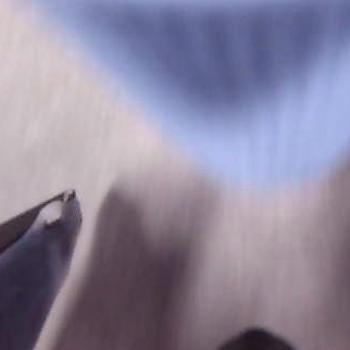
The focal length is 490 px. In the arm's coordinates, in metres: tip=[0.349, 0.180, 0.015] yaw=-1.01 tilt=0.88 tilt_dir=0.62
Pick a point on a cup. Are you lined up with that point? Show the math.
Cup: pixel (251, 69)
Going straight down, the gripper lands at: (249, 207)
Error right in the image ~ 0.003 m
Error up in the image ~ 0.017 m
Image right, in the arm's axes = (cos(yaw), sin(yaw)) = (cos(-1.01), sin(-1.01)) = (0.532, -0.847)
Image up, in the arm's axes = (-sin(yaw), cos(yaw)) = (0.847, 0.532)
Move = error right * image right + error up * image up = 0.003 * (0.532, -0.847) + 0.017 * (0.847, 0.532) = (0.016, 0.007) m
Goal = tip + move = (0.349, 0.180) + (0.016, 0.007) = (0.365, 0.187) m
Length of the move = sqrt(0.016**2 + 0.007**2) = 0.017 m
Lined up (within 0.02 m)? 0.017 < 0.02, so yes
